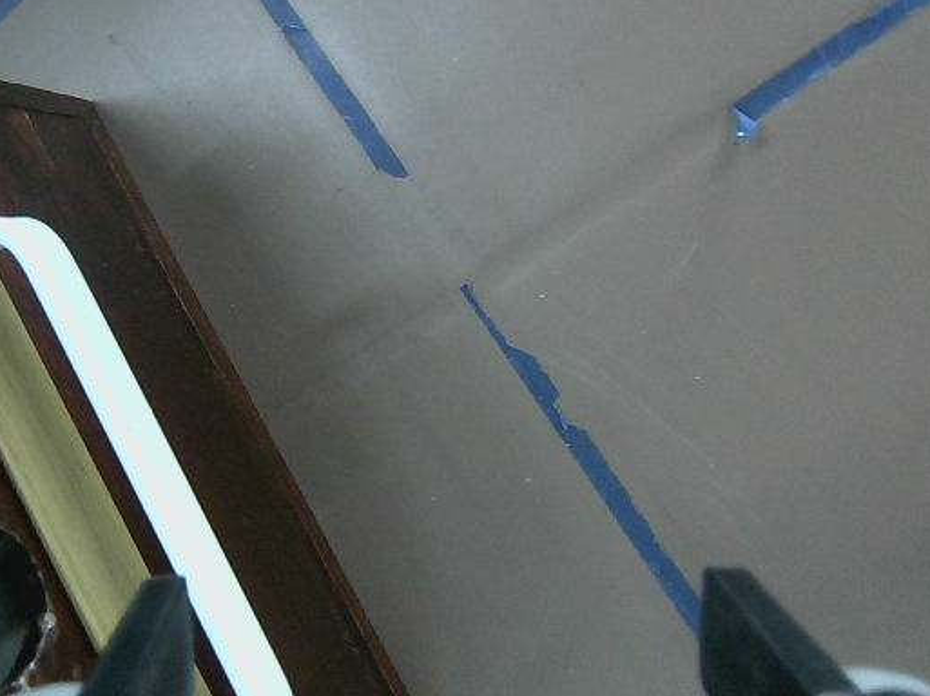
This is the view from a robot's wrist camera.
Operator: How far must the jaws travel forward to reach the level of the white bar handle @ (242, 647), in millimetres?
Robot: 50
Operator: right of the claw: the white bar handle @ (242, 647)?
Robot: nope
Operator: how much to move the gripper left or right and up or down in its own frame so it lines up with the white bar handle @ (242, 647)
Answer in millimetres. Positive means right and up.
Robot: [-47, -37]
